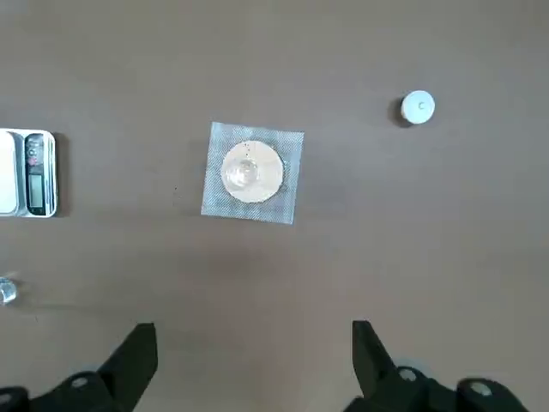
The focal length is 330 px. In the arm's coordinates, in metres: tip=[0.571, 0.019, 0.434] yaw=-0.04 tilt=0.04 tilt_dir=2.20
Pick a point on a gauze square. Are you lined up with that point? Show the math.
Gauze square: at (277, 209)
Where the gripper would land: (277, 217)
Gap right in the picture ≈ 0.003 m
Gap up in the picture ≈ 0.025 m
Picture right, in the arm's axes = (cos(yaw), sin(yaw)) = (cos(-0.04), sin(-0.04)) = (0.999, -0.040)
Picture up, in the arm's axes = (-sin(yaw), cos(yaw)) = (0.040, 0.999)
Move = gap right × picture right + gap up × picture up = 0.003 × (0.999, -0.040) + 0.025 × (0.040, 0.999) = (0.004, 0.025) m
New position = tip + move = (0.571, 0.019) + (0.004, 0.025) = (0.575, 0.044) m
Distance to move = √(0.004² + 0.025²) = 0.025 m
Lined up (within 0.02 m)? 0.025 ≥ 0.02, so no
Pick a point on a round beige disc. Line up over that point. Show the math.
Round beige disc: at (252, 169)
Where the gripper would land: (277, 217)
Gap right in the picture ≈ -0.029 m
Gap up in the picture ≈ 0.080 m
Picture right, in the arm's axes = (cos(yaw), sin(yaw)) = (cos(-0.04), sin(-0.04)) = (0.999, -0.040)
Picture up, in the arm's axes = (-sin(yaw), cos(yaw)) = (0.040, 0.999)
Move = gap right × picture right + gap up × picture up = -0.029 × (0.999, -0.040) + 0.080 × (0.040, 0.999) = (-0.026, 0.081) m
New position = tip + move = (0.571, 0.019) + (-0.026, 0.081) = (0.545, 0.100) m
Distance to move = √((-0.026)² + 0.081²) = 0.085 m
Lined up to begin with (within 0.02 m)? 0.085 ≥ 0.02, so no
